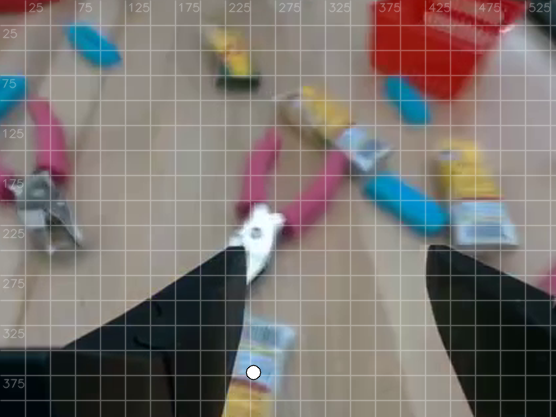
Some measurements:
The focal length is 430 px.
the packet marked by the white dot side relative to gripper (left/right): Left
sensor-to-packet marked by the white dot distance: 0.192m
